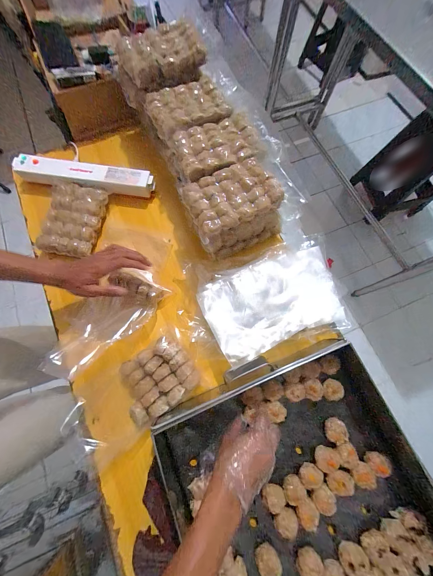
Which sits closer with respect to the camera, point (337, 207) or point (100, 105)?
point (100, 105)

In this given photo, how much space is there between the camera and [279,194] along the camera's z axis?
42.0cm

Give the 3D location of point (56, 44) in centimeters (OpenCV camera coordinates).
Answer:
(-45.0, -68.9, 59.3)

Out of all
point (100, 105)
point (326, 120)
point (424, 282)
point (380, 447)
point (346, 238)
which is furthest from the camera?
point (326, 120)

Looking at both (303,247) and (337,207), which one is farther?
(337,207)

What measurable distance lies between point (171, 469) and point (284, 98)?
6.649 feet

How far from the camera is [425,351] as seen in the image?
1.231m

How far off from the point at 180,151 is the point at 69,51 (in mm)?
533

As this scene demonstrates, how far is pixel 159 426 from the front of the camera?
0.356m

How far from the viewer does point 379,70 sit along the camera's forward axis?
1.491 m

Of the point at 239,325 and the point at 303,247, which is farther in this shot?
the point at 303,247

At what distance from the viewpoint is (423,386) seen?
1.202m

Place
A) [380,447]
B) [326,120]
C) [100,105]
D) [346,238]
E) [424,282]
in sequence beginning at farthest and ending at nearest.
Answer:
[326,120] > [346,238] > [424,282] > [100,105] > [380,447]

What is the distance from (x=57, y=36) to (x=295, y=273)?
930 mm

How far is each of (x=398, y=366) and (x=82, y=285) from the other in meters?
1.630

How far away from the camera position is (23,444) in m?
0.438

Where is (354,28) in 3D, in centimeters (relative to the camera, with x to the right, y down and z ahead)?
(78.6, -148.6, 120.1)

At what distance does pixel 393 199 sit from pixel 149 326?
66.86 inches

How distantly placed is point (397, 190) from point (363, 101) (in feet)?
2.989

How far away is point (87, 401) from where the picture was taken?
0.435m

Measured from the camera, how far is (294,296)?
1.467ft

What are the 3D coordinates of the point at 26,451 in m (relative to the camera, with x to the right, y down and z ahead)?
(-0.391, 0.338, 0.432)

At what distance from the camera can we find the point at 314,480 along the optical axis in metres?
0.381
